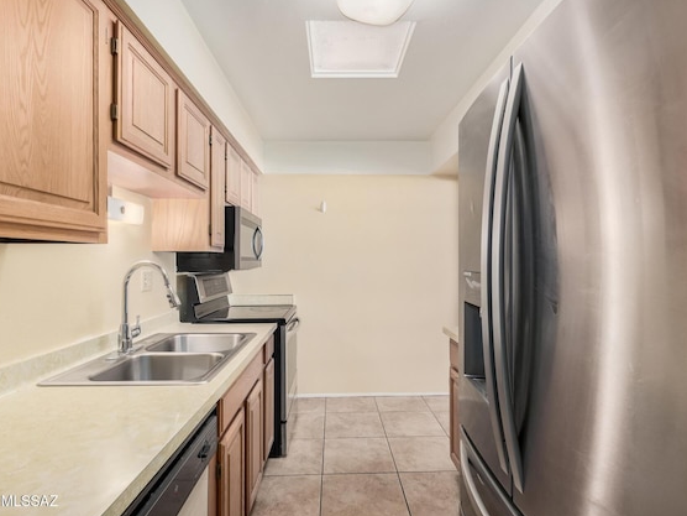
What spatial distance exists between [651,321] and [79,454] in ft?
3.45

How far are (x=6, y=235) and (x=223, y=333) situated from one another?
1.40 metres

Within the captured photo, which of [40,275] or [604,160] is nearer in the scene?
[604,160]

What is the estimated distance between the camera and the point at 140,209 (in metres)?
1.95

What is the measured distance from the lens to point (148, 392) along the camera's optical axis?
1.20 meters

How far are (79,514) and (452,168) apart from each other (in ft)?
11.2

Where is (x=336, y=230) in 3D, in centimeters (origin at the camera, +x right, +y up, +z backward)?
(-6, 26, -370)

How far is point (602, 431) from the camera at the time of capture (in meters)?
0.57

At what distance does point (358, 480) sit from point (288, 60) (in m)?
2.50

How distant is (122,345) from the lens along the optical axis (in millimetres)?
1656

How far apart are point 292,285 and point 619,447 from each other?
10.7 ft

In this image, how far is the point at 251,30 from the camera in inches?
78.1

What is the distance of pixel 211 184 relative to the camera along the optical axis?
2.23 m

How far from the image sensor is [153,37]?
1.47 metres

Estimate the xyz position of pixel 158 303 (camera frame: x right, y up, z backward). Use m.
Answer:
(-1.08, -0.27, -2.28)

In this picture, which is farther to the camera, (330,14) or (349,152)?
(349,152)

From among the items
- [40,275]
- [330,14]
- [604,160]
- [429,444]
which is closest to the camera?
[604,160]

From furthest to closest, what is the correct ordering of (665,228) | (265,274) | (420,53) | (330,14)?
1. (265,274)
2. (420,53)
3. (330,14)
4. (665,228)

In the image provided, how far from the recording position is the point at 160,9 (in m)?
1.52

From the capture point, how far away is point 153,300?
87.2 inches

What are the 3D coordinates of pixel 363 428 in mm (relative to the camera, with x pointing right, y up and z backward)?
(159, -1316, -2970)

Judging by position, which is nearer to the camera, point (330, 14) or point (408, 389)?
point (330, 14)

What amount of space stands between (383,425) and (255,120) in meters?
2.68
